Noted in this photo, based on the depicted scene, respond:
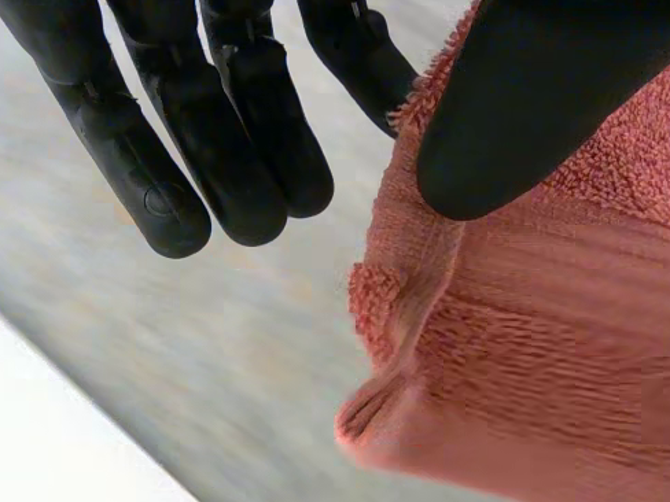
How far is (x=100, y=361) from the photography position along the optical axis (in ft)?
2.074

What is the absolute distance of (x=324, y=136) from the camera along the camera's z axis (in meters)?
0.619

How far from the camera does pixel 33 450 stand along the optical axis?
56.3 centimetres

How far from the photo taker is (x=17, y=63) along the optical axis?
2.124 ft

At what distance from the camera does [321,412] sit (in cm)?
61.7

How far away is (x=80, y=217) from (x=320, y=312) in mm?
312

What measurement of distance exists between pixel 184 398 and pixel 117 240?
0.670 feet

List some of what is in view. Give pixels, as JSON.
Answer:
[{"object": "towel", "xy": [586, 331]}]

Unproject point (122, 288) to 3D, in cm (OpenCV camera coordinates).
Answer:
(-25.3, 4.5, 63.3)

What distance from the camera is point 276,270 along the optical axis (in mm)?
621

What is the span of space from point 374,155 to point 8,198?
1.478 feet

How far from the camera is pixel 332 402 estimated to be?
61.7cm

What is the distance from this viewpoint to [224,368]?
62.3 cm

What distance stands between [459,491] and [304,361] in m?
0.230

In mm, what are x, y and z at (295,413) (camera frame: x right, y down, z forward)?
(-45, 187, 618)
